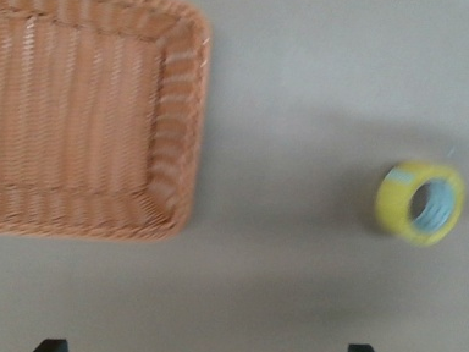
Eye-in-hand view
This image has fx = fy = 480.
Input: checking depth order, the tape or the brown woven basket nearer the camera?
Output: the brown woven basket
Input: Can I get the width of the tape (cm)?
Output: 11.8 cm
